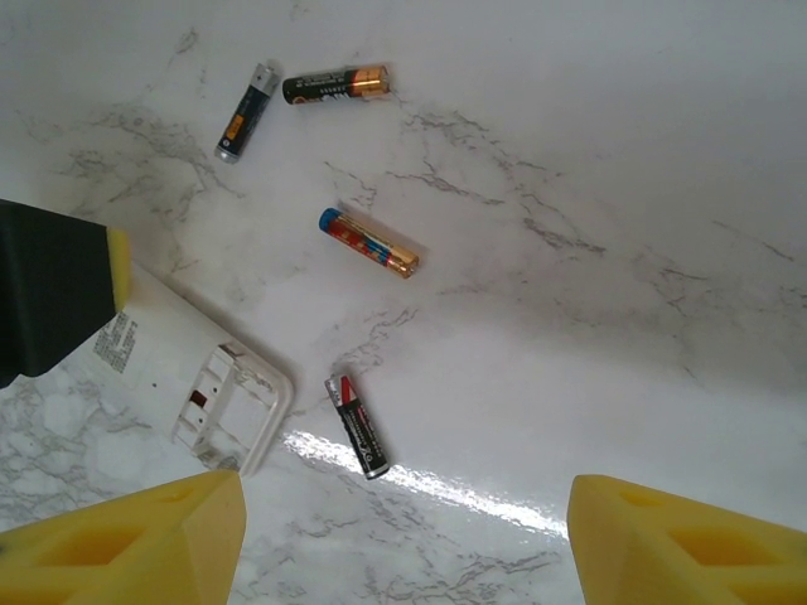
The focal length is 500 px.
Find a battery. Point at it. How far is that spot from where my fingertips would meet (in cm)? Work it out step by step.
Where the fingertips would meet: at (406, 498), depth ≈ 9.3 cm
Battery: at (231, 145), depth ≈ 20.9 cm
Ahead = object depth − fingertip depth = 20.9 − 9.3 = 11.6 cm
Right of the fingertips ≈ -7.3 cm
Down from the fingertips ≈ -10.4 cm
Total distance = √(ahead² + right² + down²) = √(11.6² + (-7.3)² + (-10.4)²) = 17.2 cm
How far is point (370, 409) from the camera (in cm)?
20.0
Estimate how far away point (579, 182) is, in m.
0.172
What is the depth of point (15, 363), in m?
0.169
